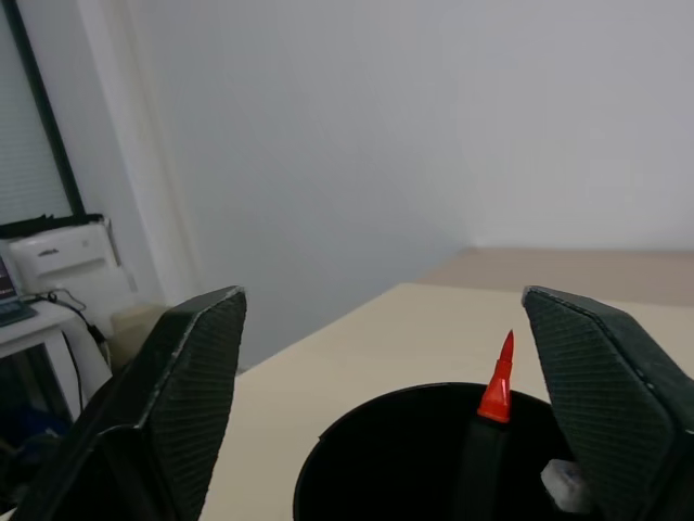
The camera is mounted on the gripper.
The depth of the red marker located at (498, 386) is 6.1 inches.
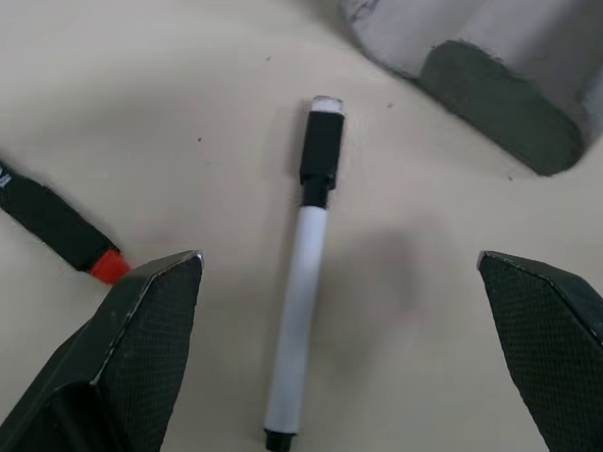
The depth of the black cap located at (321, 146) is 5.2 inches.
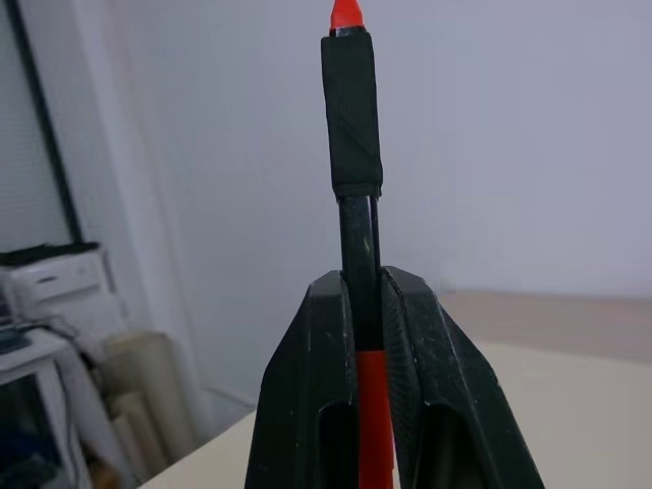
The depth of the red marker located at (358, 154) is 3.7 inches.
